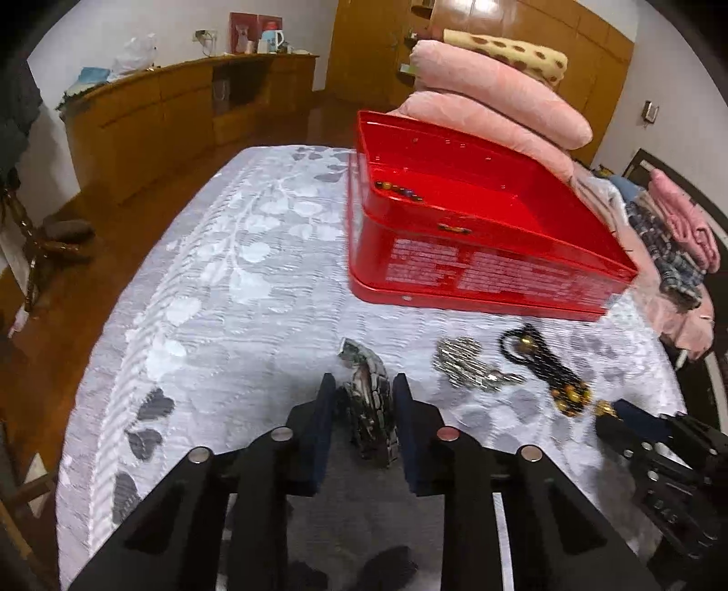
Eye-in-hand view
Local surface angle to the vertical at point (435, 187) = 89 degrees
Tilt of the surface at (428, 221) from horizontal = 90 degrees
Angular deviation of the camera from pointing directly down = 43 degrees
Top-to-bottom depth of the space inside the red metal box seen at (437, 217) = 6.7 cm
